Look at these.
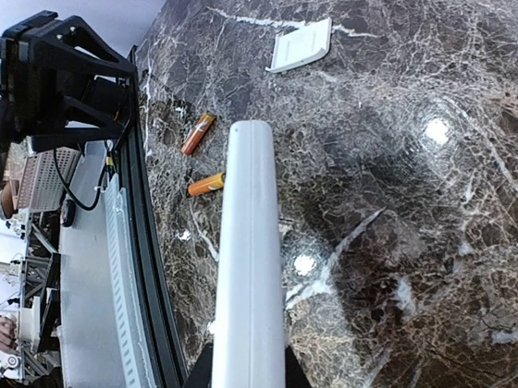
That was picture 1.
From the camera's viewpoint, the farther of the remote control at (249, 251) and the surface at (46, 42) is the surface at (46, 42).
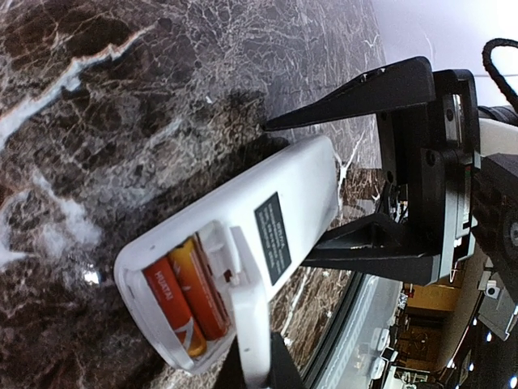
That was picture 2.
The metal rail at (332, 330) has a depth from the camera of 0.241 m.
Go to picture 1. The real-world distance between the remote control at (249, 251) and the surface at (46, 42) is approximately 0.197 m.
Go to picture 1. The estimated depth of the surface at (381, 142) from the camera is 0.141 m.
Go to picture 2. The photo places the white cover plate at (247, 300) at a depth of 0.055 m.
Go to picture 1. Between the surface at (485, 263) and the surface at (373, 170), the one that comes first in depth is the surface at (485, 263).
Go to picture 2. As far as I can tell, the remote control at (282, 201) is 0.114 m from the camera.
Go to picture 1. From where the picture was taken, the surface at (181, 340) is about 0.223 m away.
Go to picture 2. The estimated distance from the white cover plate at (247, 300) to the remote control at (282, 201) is 0.063 m.
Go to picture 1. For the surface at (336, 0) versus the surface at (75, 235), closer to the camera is the surface at (336, 0).
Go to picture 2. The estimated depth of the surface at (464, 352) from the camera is 3.251 m.
